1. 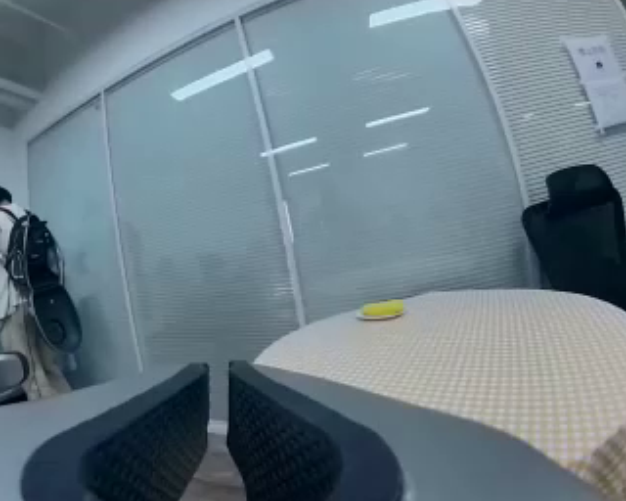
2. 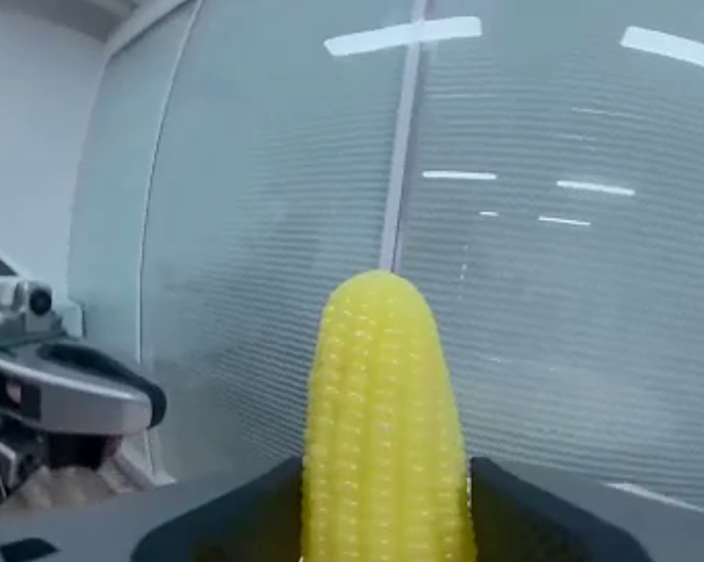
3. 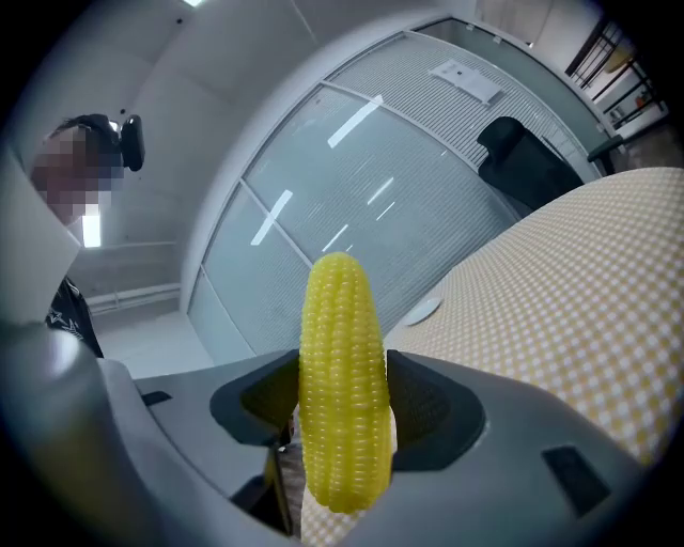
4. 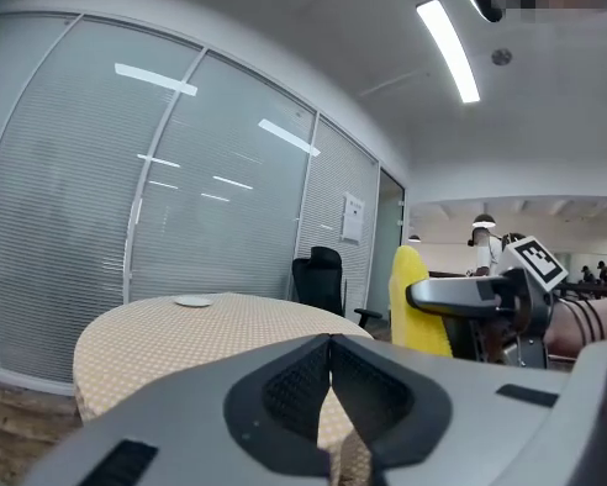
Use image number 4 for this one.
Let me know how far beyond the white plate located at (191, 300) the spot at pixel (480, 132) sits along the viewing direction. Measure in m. 1.11
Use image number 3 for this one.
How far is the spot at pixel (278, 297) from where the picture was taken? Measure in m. 1.14
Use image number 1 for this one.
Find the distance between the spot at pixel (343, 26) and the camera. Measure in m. 1.28
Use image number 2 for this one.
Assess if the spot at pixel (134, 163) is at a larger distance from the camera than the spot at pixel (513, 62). Yes
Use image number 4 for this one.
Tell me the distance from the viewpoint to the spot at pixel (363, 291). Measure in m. 2.07
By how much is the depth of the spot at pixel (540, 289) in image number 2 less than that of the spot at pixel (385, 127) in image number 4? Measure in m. 1.74
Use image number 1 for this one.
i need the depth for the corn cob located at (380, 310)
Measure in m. 1.10
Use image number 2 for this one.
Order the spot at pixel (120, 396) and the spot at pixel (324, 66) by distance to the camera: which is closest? spot at pixel (120, 396)
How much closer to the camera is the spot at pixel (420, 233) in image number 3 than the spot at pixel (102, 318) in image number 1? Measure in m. 0.81
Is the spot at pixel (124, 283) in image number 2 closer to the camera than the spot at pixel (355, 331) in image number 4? No
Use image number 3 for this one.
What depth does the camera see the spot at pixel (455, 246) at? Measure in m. 0.74
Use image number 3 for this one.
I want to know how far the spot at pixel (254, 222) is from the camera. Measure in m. 1.15
